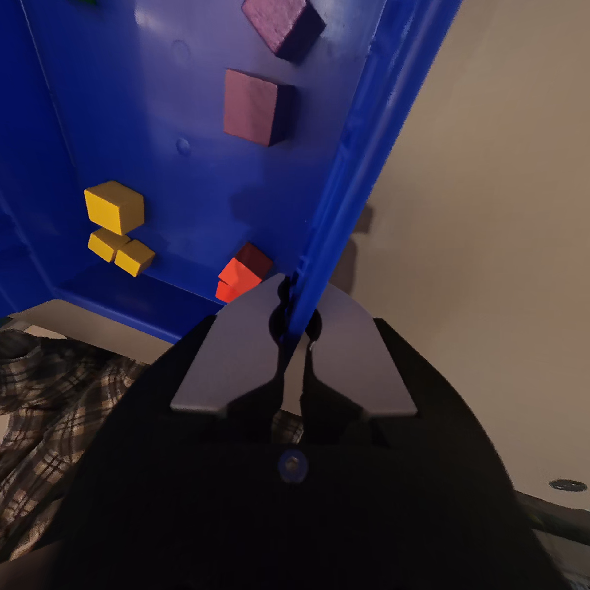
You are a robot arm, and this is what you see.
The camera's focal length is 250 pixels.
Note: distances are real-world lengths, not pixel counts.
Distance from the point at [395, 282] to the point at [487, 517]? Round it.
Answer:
0.16 metres
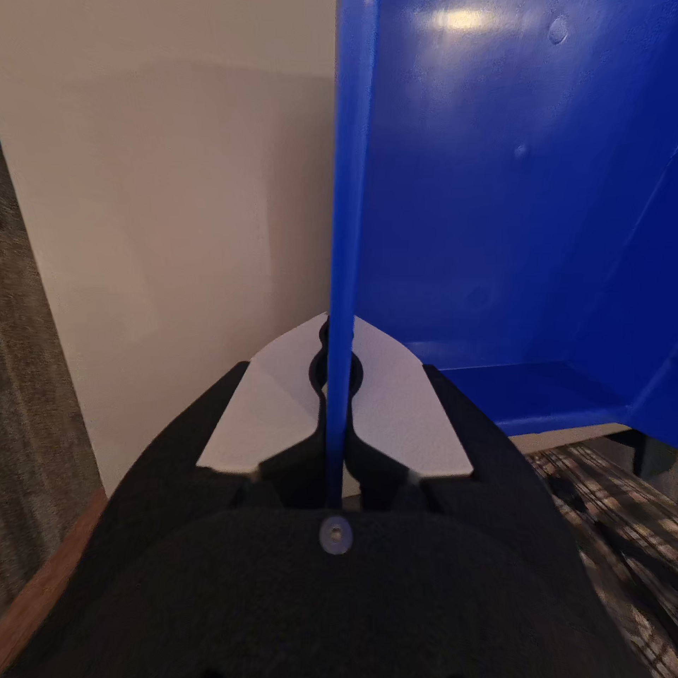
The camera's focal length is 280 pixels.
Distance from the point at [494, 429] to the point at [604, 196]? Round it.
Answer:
0.17 metres
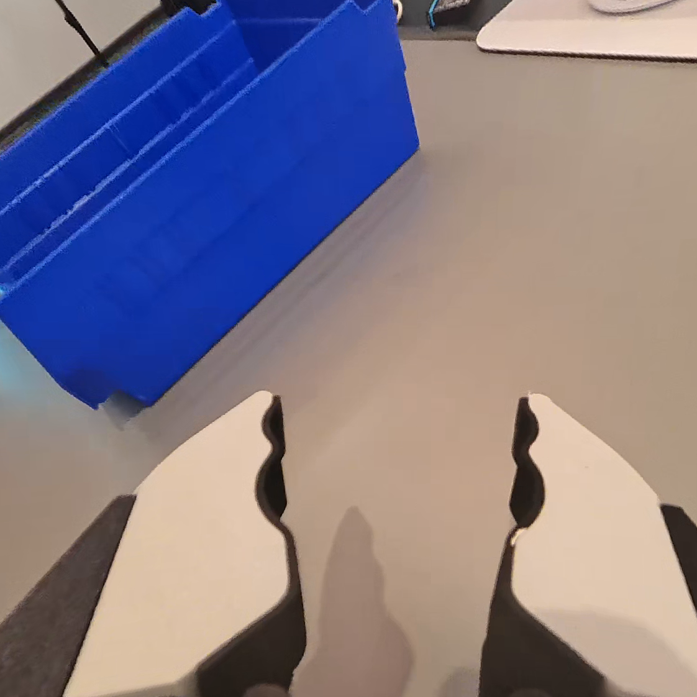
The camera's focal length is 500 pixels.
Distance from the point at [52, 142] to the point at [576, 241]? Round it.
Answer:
0.39 metres
